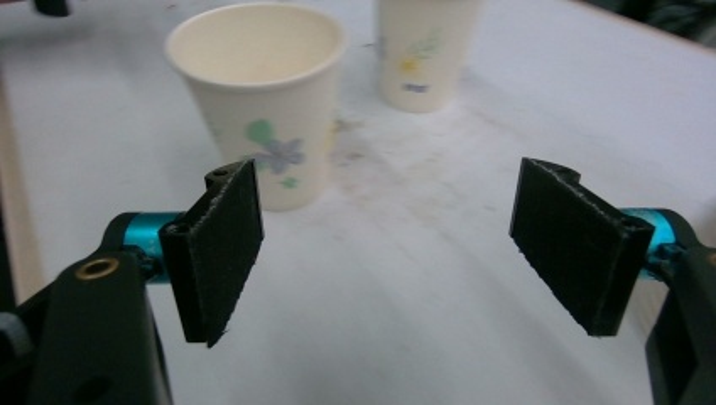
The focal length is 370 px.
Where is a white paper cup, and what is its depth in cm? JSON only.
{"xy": [424, 26], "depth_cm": 20.2}
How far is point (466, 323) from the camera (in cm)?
15.5
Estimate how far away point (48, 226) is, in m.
0.183
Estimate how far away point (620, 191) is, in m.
0.209
